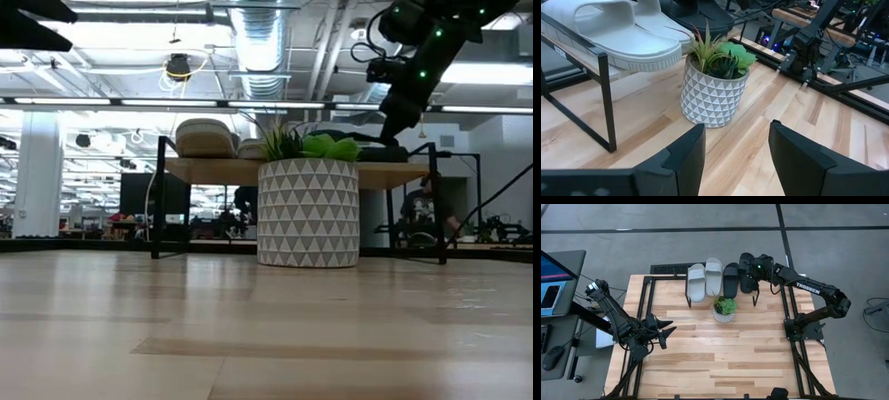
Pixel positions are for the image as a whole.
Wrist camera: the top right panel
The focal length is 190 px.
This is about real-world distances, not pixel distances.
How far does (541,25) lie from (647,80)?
24.7cm

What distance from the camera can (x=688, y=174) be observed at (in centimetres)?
7.1

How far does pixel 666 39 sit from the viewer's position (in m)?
0.297

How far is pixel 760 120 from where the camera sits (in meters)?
0.486

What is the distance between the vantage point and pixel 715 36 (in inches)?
14.46

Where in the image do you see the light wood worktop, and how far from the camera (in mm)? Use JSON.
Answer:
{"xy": [836, 125], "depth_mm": 544}

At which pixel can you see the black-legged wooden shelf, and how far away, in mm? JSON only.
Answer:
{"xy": [602, 89], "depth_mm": 260}

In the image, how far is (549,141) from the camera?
318 mm

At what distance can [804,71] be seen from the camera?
2.325 feet

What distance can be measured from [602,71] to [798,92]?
1.914 feet

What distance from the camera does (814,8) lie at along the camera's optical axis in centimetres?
204.6

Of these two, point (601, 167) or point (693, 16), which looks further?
point (693, 16)

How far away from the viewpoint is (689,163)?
0.071 meters

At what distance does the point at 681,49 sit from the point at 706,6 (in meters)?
0.249

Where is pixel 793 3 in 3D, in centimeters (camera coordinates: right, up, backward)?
(86.4, 103.5, -210.9)

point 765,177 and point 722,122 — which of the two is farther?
point 722,122

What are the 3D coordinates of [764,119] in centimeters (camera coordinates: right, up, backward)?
(12.5, -5.5, -49.1)

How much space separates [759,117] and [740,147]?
0.397 feet

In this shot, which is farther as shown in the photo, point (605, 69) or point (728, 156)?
point (728, 156)
